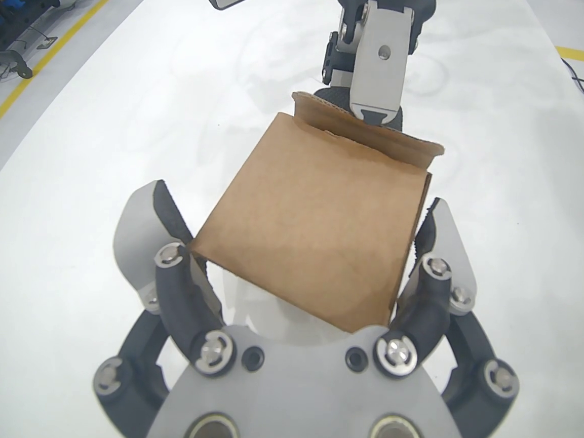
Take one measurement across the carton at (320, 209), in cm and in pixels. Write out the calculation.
Physical size ≈ 8.2 cm
Endpoints: (235, 176), (411, 245)
Size in pixels = √((411 − 235)² + (245 − 176)²) = 189 px
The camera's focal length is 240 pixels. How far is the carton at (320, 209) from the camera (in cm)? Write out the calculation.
Depth = focal length × physical size ÷ size in pixels = 240 × 8.2 ÷ 189 = 10.4 cm
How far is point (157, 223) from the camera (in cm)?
8.1
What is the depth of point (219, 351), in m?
0.06
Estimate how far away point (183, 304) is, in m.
0.07
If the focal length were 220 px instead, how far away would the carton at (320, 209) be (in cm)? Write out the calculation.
Depth = focal length × physical size ÷ size in pixels = 220 × 8.2 ÷ 189 = 9.5 cm
